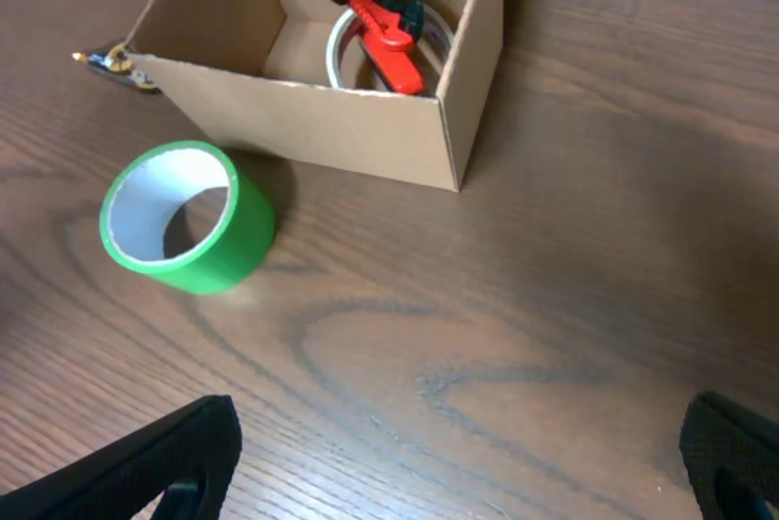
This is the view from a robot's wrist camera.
Q1. If a laser pointer held at the green roll put its dot on the red cutter, in which direction across the image was it shining, left or right?
A1. right

Q2. Reading the picture like a line of English text, which of the green roll or the red cutter would you reach last?
A2. the red cutter

